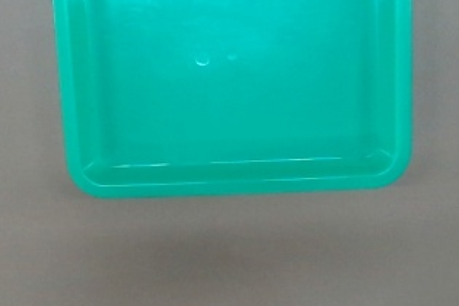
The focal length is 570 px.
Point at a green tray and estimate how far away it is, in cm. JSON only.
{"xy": [235, 44], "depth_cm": 55.5}
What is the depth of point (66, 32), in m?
0.525
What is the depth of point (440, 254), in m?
0.581
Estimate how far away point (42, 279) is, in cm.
60.3
